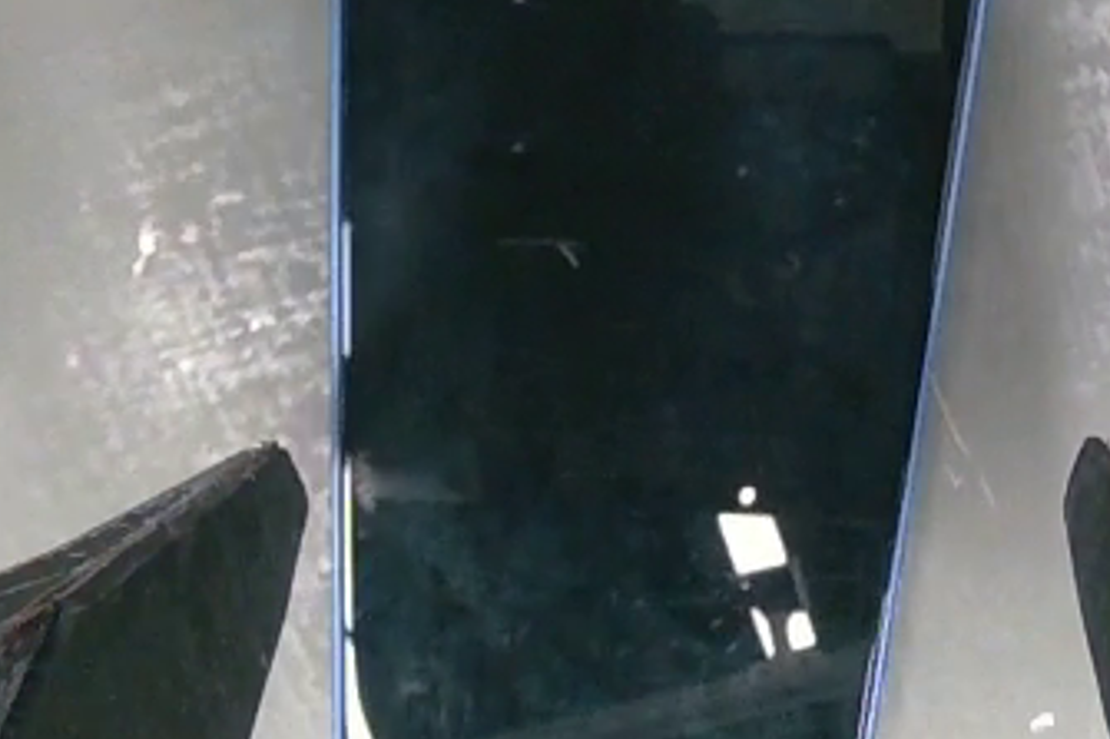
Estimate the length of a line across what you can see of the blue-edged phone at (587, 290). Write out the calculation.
Real span: about 7.1 cm
Opposite edges: (331, 267), (935, 323)
Span in pixels = sqrt((935 - 331)^2 + (323 - 267)^2) = 607 px
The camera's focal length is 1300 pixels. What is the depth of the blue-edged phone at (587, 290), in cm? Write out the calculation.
Depth = focal length * real span / span in pixels = 1300 * 7.1 / 607 = 15.2 cm
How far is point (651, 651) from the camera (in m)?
0.168
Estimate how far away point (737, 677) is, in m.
0.169
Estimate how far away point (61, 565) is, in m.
0.105
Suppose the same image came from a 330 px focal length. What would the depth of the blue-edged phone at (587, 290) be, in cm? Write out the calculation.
Depth = focal length * real span / span in pixels = 330 * 7.1 / 607 = 3.9 cm
